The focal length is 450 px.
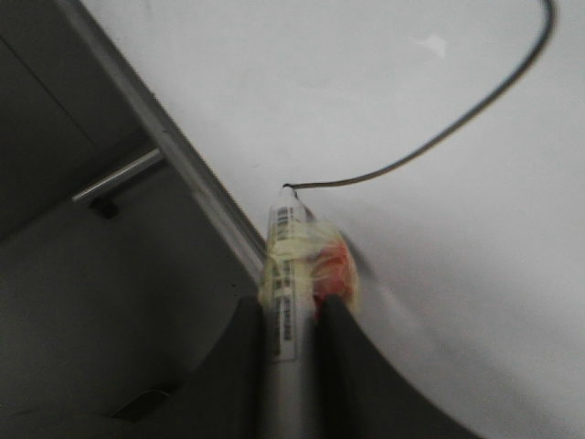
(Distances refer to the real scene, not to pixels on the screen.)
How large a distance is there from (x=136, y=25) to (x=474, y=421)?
263 mm

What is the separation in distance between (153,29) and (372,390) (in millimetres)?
243

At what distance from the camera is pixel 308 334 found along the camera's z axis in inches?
3.96

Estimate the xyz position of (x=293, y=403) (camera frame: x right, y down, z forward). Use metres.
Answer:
(0.000, 0.037, 0.085)

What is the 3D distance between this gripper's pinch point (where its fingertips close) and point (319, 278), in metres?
0.016

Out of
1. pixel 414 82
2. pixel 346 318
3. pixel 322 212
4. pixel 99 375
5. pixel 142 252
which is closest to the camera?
pixel 346 318

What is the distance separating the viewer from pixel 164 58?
0.251 m

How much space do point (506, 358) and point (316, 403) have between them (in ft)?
0.266

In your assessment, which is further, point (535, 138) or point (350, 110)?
point (350, 110)

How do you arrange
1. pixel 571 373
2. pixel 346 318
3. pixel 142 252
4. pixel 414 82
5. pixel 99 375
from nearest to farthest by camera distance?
pixel 346 318 → pixel 571 373 → pixel 414 82 → pixel 99 375 → pixel 142 252

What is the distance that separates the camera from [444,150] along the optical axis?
14.8cm

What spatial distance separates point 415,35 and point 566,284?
3.55 inches

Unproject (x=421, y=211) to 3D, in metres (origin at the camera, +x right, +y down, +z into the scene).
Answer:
(0.044, 0.001, 0.156)

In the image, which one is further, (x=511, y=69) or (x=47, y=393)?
(x=47, y=393)

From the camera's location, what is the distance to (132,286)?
120.5cm

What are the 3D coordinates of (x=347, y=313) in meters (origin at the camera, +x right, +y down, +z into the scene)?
(0.012, 0.024, 0.102)

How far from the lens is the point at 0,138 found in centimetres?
103.9

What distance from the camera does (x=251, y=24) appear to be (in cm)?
20.2

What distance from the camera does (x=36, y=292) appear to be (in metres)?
1.255

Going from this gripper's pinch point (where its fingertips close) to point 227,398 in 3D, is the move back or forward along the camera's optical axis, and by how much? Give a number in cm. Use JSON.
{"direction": "back", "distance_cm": 4.6}

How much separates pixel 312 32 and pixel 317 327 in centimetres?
12.4

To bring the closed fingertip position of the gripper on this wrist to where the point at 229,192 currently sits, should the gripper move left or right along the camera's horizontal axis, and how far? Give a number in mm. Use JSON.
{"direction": "left", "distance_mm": 34}

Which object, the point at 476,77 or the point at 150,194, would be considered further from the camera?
the point at 150,194

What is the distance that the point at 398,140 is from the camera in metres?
0.159

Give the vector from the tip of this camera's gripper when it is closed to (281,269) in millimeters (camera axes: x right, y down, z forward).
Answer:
(-4, -16, 0)

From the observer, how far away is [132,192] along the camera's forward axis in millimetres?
1320
